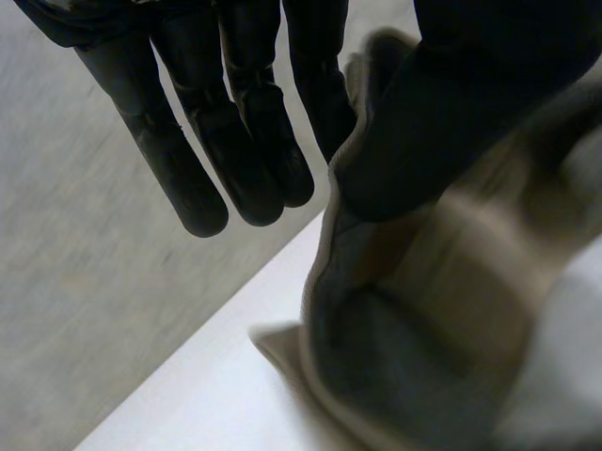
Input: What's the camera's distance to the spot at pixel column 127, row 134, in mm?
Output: It's about 469 millimeters away.
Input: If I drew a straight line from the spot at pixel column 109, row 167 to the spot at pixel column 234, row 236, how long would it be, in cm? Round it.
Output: About 18 centimeters, straight-line.
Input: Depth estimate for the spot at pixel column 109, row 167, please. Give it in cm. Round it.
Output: Looks like 46 centimeters.
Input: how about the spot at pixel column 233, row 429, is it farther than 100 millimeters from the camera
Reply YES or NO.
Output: YES
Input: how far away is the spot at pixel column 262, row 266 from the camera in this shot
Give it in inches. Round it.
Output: 21 inches, roughly.
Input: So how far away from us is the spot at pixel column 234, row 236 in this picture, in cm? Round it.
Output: Roughly 52 centimeters.
